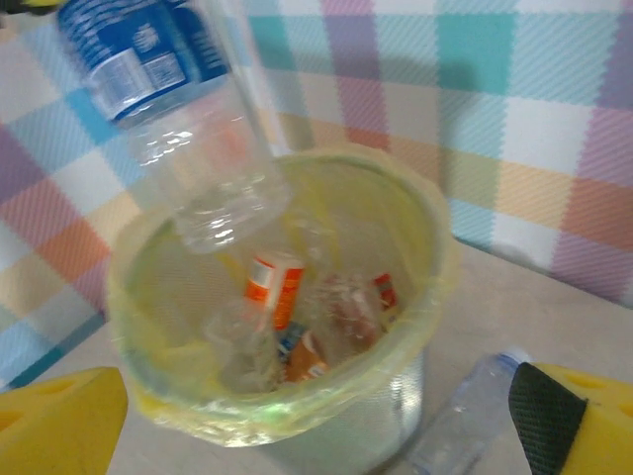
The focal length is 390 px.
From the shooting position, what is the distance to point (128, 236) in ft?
1.138

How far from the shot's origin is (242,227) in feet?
0.676

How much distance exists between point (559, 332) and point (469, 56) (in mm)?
359

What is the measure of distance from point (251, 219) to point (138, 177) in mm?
587

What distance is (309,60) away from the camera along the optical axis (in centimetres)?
62.1

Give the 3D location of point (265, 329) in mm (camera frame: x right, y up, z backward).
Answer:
(-43, -83, -358)

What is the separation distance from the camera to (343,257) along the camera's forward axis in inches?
18.59

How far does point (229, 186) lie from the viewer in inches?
7.68

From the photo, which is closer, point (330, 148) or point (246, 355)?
point (246, 355)

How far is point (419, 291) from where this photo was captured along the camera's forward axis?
9.89 inches

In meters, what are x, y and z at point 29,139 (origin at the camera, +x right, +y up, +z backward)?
(-0.415, 0.146, -0.565)

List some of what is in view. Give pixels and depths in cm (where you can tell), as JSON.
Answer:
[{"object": "clear bottle", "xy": [460, 421]}, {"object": "plastic bottles", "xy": [272, 291], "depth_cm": 42.1}]

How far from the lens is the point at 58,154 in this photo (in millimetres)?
599

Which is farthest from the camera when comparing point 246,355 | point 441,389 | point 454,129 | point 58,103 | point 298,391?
point 58,103

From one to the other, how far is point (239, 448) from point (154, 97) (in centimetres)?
45.1

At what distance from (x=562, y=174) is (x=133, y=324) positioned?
485 millimetres

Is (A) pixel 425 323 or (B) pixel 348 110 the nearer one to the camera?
(A) pixel 425 323

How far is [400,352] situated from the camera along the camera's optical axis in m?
0.230
